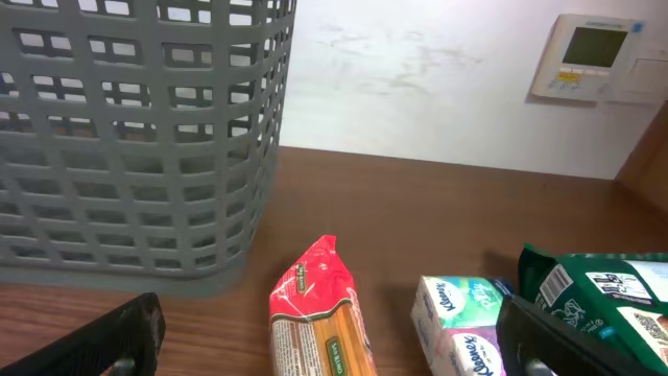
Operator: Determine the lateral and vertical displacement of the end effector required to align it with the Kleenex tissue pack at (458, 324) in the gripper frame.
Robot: You'd move 8.8 cm right and 11.2 cm down.
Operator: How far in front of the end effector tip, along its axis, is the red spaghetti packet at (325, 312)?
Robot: 11.6 cm ahead.
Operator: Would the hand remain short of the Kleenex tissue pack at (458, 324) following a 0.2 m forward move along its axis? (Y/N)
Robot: N.
